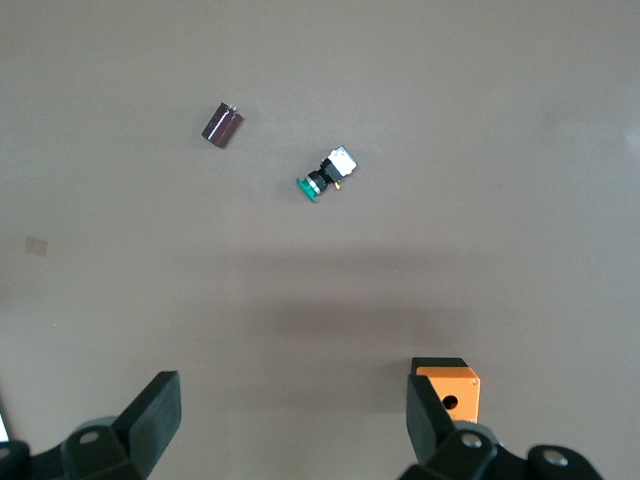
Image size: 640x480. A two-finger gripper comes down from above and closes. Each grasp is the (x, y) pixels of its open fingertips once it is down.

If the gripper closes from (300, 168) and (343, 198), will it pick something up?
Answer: Yes

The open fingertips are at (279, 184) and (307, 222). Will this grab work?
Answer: No

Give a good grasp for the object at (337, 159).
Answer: [[314, 158], [342, 194]]

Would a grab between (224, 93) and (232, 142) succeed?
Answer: No

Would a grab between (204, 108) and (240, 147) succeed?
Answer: Yes

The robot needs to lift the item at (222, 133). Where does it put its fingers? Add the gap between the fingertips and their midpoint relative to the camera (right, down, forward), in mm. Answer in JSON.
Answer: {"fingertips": [[207, 115], [239, 137]], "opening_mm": 51, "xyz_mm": [-132, -154, 514]}

